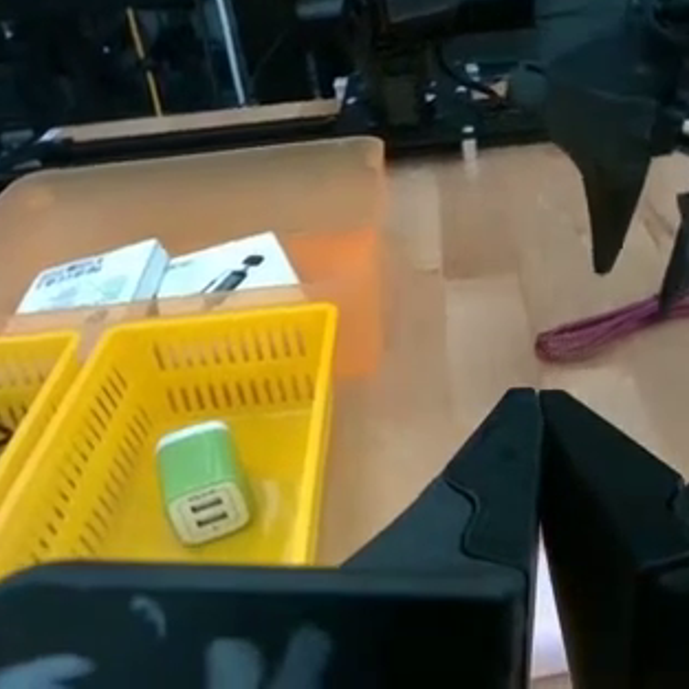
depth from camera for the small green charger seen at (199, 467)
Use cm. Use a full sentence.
The camera is separated from the small green charger seen at (199, 467) by 28.6 cm.
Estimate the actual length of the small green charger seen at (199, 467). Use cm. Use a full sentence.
The longest visible dimension of the small green charger seen at (199, 467) is 4.7 cm.
